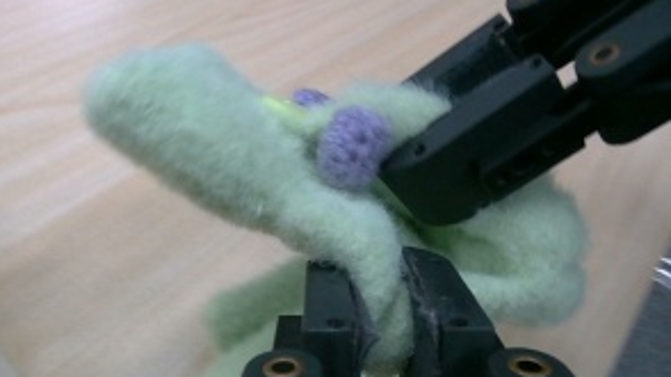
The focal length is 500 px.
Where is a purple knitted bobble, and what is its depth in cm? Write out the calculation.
Position in the image: (357, 140)
Endpoints: (332, 186), (372, 112)
Size in pixels = √((372 - 332)² + (186 - 112)²) = 84 px
Real size ≈ 1.6 cm
Depth = focal length × real size / size in pixels = 500 × 1.6 / 84 = 9.5 cm
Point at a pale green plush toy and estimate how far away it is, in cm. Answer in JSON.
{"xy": [293, 202], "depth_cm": 9.9}
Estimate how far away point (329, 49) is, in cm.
28.0
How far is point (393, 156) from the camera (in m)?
0.095
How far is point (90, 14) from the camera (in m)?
0.271
